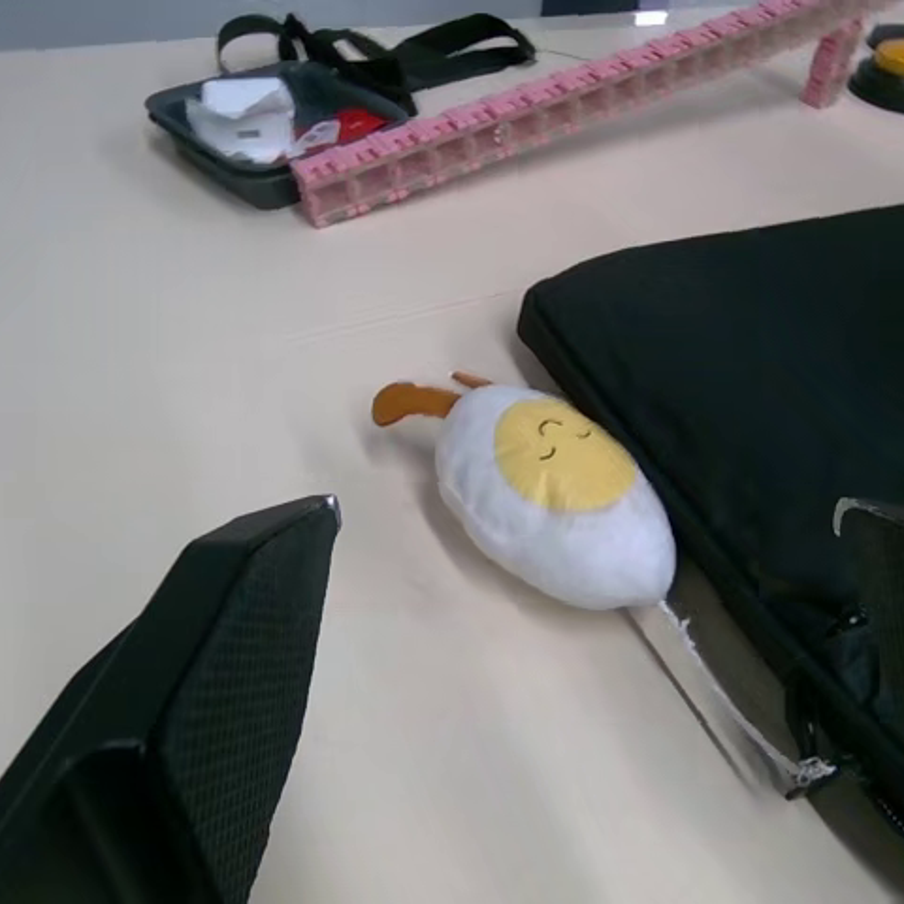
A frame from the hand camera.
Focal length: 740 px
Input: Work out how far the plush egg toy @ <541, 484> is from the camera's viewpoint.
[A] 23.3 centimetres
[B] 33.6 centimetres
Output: [A] 23.3 centimetres
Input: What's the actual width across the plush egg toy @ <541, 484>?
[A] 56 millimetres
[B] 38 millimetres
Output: [A] 56 millimetres
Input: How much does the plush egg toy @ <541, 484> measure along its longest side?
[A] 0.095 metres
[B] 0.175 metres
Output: [A] 0.095 metres
